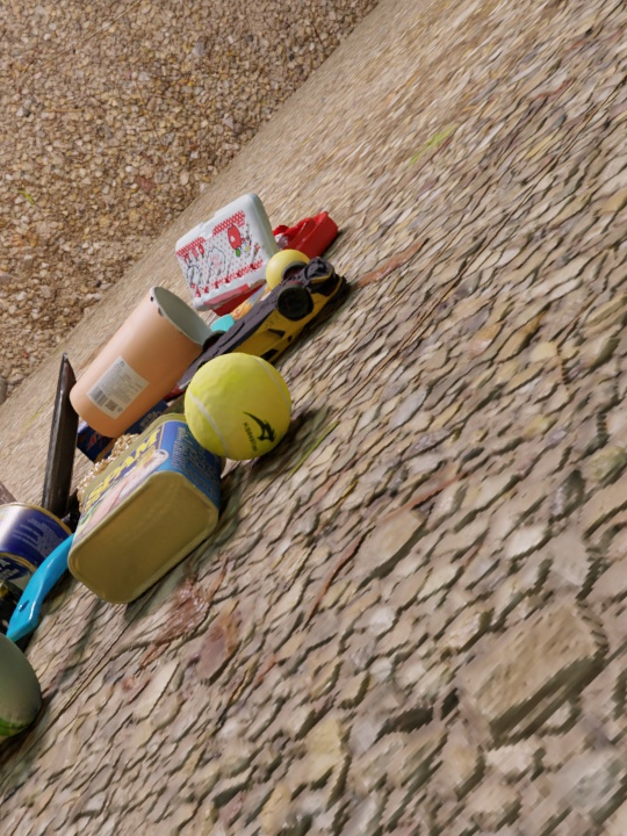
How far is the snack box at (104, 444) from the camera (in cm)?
102.2
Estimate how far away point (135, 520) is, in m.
0.635
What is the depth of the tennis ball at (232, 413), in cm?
64.8
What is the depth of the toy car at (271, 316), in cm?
82.5
